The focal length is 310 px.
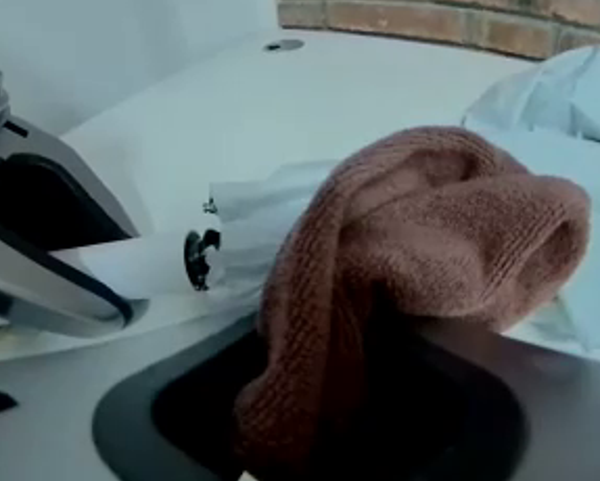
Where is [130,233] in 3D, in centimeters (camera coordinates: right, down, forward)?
(-10.1, -0.1, 18.0)

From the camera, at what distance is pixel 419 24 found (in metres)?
0.383

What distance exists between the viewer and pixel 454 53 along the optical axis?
369 millimetres

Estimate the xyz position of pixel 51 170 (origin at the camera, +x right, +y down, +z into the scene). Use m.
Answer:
(-0.138, -0.031, 0.147)

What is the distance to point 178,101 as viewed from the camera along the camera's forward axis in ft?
1.140

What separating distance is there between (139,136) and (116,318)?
22.3 centimetres

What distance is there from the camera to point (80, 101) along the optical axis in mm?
365

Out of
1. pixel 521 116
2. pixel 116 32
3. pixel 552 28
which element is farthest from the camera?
pixel 116 32

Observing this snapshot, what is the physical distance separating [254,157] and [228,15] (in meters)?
0.376

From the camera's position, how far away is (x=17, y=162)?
0.133m

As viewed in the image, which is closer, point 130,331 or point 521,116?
point 521,116

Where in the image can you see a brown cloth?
[404, 239]

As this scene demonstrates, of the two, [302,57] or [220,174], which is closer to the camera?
[220,174]

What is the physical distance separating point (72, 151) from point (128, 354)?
0.124m

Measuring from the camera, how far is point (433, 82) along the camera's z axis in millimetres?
316

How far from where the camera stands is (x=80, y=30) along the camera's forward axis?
12.23 inches

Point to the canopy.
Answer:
(592, 145)

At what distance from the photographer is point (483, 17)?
326 millimetres

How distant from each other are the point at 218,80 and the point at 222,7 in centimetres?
18.8
